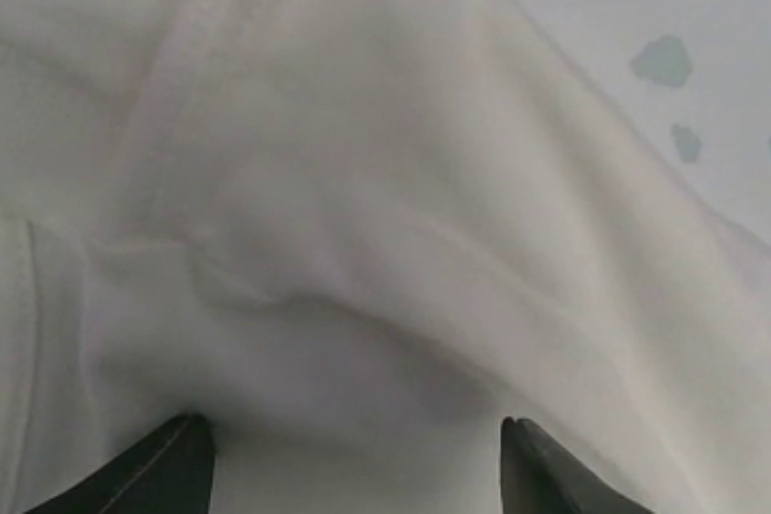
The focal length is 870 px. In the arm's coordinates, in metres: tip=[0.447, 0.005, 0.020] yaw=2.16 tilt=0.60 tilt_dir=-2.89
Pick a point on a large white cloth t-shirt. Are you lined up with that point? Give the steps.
Large white cloth t-shirt: at (220, 147)
Going straight down, the gripper lands at: (344, 417)
Offset right in the picture ≈ -0.020 m
Offset up in the picture ≈ 0.049 m
Picture right, in the arm's axes = (cos(yaw), sin(yaw)) = (cos(2.16), sin(2.16)) = (-0.556, 0.831)
Picture up, in the arm's axes = (-sin(yaw), cos(yaw)) = (-0.831, -0.556)
Move = offset right × picture right + offset up × picture up = -0.020 × (-0.556, 0.831) + 0.049 × (-0.831, -0.556) = (-0.030, -0.044) m
Goal = tip + move = (0.447, 0.005) + (-0.030, -0.044) = (0.417, -0.039) m
Length of the move = √((-0.030)² + (-0.044)²) = 0.053 m
Lined up (within 0.02 m)? 0.053 ≥ 0.02, so no
